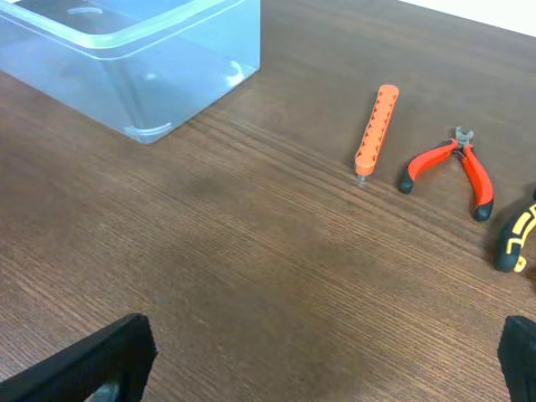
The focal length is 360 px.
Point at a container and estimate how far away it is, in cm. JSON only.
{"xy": [136, 60], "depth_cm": 26.1}
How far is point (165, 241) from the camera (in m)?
0.252
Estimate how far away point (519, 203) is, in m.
0.297
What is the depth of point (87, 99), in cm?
30.6
